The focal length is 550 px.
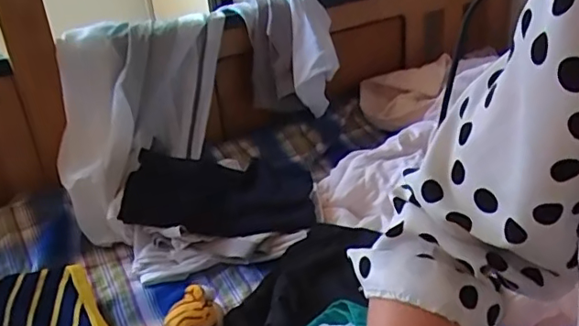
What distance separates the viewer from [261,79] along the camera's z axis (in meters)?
0.976

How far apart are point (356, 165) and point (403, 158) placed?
0.247 feet

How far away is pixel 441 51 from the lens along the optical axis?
1180 mm

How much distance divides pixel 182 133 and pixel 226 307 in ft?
1.220

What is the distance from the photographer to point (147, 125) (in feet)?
2.943

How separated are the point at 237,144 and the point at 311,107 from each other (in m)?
0.156

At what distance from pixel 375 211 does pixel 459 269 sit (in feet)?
1.541

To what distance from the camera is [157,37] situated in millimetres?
928

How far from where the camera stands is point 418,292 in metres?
0.325

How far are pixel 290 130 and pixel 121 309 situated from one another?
1.568 ft

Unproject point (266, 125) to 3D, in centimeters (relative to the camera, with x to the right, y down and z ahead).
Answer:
(-4.4, -6.9, 101.8)

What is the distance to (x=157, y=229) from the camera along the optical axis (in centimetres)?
75.3

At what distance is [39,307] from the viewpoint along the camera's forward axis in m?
0.611

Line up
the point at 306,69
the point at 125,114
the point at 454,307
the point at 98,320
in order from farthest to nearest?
the point at 306,69, the point at 125,114, the point at 98,320, the point at 454,307

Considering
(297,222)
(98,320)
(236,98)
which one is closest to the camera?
(98,320)

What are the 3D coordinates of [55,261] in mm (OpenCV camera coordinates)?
(-313, 132, 730)

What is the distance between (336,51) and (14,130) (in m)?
0.580

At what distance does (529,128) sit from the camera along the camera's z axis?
0.267 metres

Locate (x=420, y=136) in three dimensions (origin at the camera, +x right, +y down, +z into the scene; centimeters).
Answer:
(20.6, -4.1, 86.2)

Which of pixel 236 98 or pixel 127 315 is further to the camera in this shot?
pixel 236 98

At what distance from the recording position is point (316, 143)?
1.023m

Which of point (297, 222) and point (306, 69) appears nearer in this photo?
point (297, 222)

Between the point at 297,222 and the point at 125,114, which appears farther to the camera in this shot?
the point at 125,114
